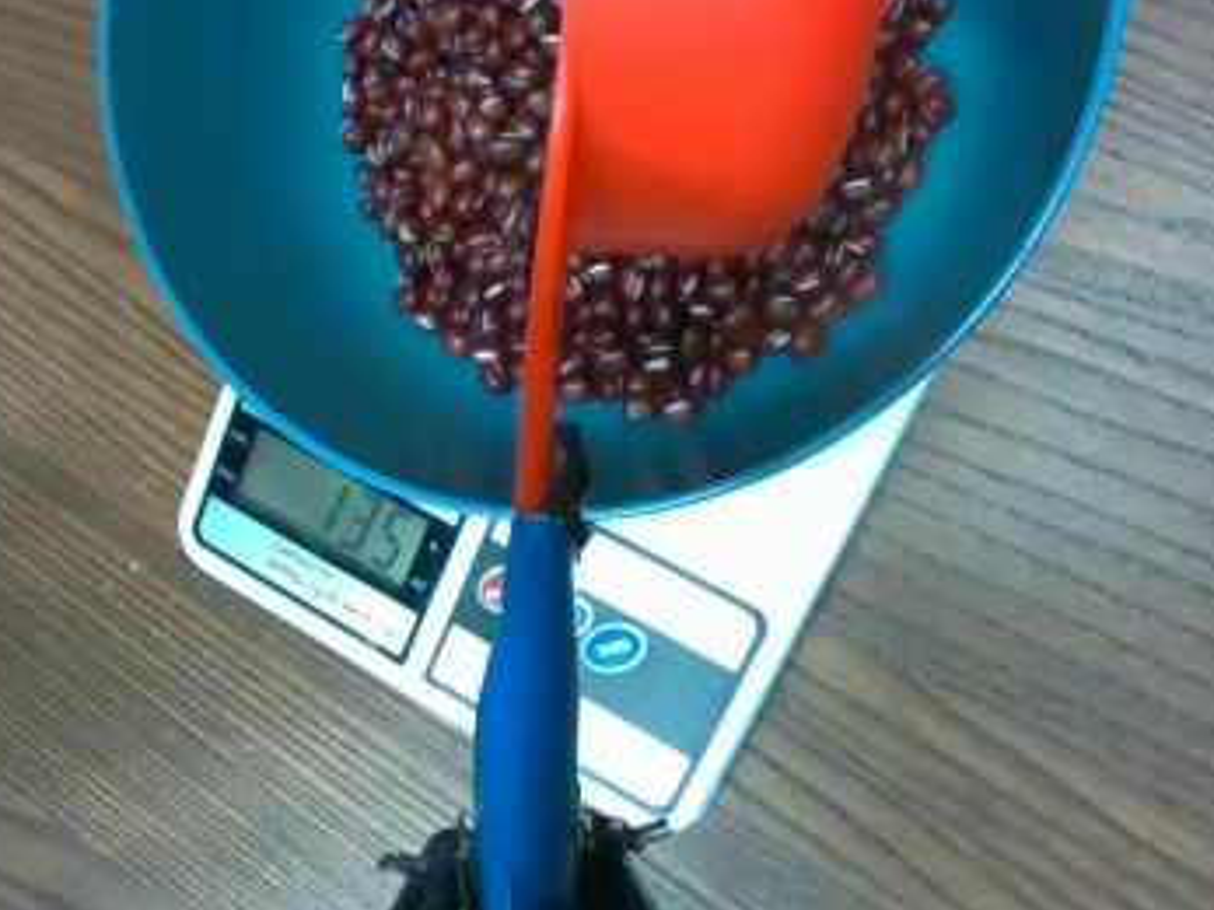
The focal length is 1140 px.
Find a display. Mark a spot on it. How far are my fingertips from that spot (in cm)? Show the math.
Where the fingertips would meet: pixel (555, 895), depth ≈ 9.5 cm
Display: pixel (362, 530), depth ≈ 28.0 cm
Ahead = object depth - fingertip depth = 28.0 - 9.5 = 18.5 cm
Right of the fingertips ≈ -4.8 cm
Down from the fingertips ≈ -2.2 cm
Distance = √(ahead² + right² + down²) = √(18.5² + (-4.8)² + (-2.2)²) = 19.2 cm
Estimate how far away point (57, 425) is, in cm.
32.4
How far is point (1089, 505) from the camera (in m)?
0.25
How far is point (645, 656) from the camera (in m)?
0.26
